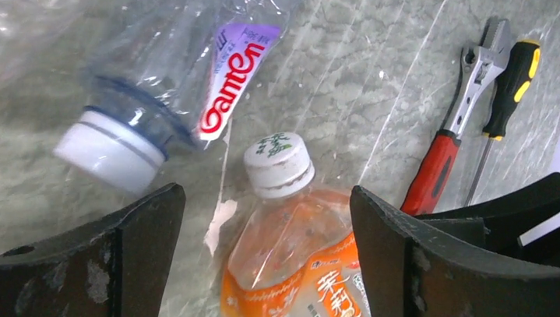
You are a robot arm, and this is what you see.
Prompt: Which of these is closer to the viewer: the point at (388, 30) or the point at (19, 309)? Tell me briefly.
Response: Should be the point at (19, 309).

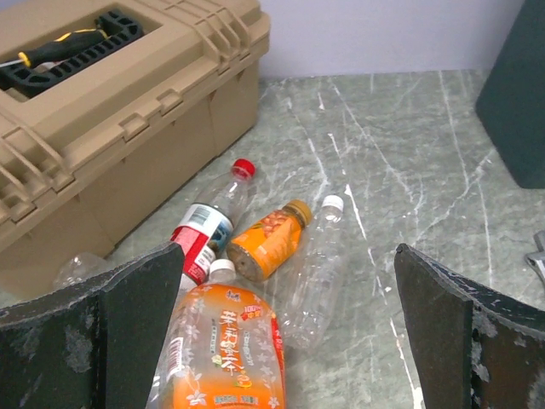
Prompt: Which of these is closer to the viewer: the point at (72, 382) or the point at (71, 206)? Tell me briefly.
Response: Should be the point at (72, 382).

